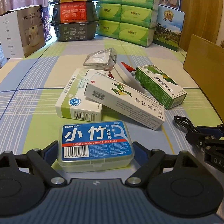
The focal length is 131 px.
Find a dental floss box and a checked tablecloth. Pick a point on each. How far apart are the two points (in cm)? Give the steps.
Dental floss box: pixel (95, 143), depth: about 13.6 cm
Checked tablecloth: pixel (11, 112), depth: about 21.4 cm
Difference in the image plane: about 16.6 cm
Depth difference = 21.4 - 13.6 = 7.8 cm
Distance = sqrt(difference in the image plane^2 + depth difference^2) = sqrt(16.6^2 + 7.8^2) = 18.3 cm
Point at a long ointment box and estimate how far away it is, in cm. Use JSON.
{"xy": [125, 103], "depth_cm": 17.8}
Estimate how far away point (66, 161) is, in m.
0.121
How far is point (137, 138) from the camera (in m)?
0.183
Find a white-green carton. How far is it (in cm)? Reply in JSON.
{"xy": [79, 98], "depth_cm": 20.4}
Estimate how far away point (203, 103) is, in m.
0.240
